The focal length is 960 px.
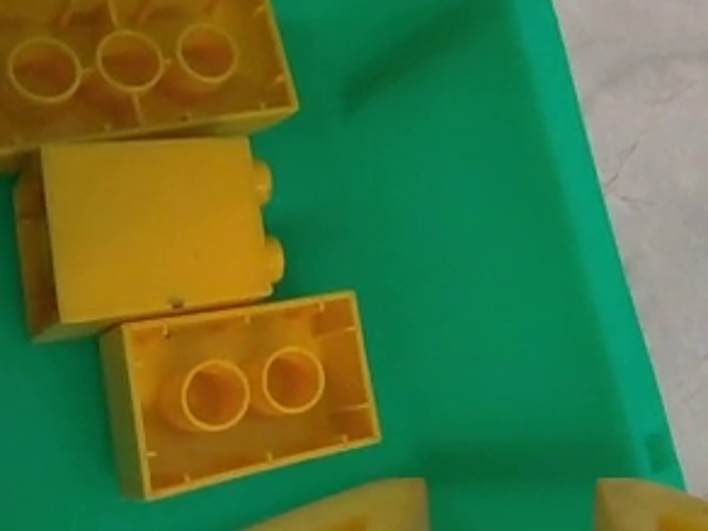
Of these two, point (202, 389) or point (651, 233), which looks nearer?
point (202, 389)

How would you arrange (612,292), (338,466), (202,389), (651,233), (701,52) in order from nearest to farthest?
(612,292), (202,389), (338,466), (651,233), (701,52)

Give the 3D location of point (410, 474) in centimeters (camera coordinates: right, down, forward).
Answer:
(1.4, 4.8, 22.8)

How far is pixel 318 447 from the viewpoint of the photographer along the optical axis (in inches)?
7.74

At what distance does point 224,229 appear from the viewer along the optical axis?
186 millimetres

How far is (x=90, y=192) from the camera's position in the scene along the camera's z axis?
177 millimetres

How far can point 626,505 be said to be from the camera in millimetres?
81

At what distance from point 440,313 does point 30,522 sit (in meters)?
0.088

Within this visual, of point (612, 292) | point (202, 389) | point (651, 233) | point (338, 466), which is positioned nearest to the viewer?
point (612, 292)

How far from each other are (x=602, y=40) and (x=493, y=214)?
12.3 centimetres

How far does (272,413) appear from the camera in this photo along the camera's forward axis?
0.644 ft

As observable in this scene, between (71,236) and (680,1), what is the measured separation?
21.9 centimetres

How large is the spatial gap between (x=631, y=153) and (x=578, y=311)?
0.412ft

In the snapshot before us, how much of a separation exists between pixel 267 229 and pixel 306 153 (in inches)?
0.84

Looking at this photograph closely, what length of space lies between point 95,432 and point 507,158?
0.321 feet

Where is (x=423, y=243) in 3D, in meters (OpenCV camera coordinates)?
(0.016, -0.005, 0.211)

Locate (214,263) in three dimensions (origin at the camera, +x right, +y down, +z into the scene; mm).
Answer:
(-25, -1, 184)

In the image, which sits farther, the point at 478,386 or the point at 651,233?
the point at 651,233

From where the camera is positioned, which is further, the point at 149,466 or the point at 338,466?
the point at 338,466

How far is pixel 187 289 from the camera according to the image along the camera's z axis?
181 millimetres

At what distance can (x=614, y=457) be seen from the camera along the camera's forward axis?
0.169 m

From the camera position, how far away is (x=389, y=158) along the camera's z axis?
0.714 feet

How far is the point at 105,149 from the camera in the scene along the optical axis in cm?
17.9
